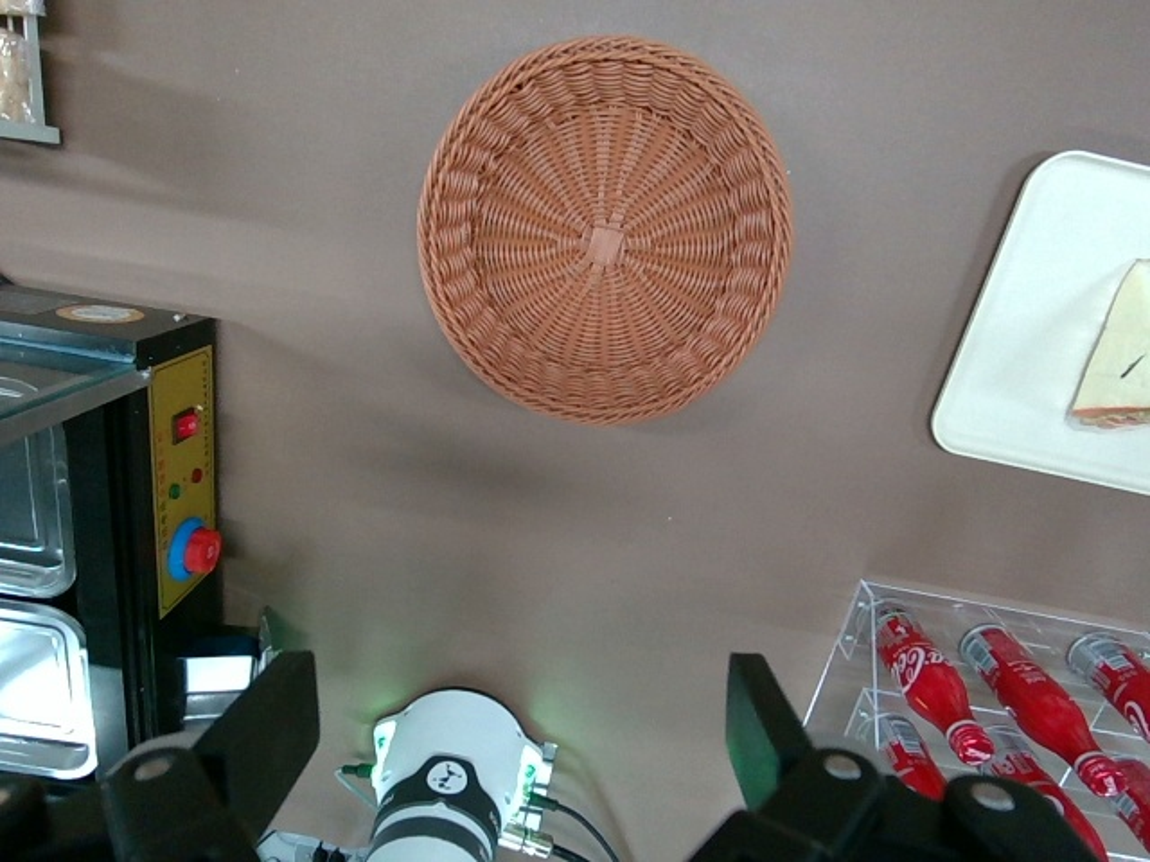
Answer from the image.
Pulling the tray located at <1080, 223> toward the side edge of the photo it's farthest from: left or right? left
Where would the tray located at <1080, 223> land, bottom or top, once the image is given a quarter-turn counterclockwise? top
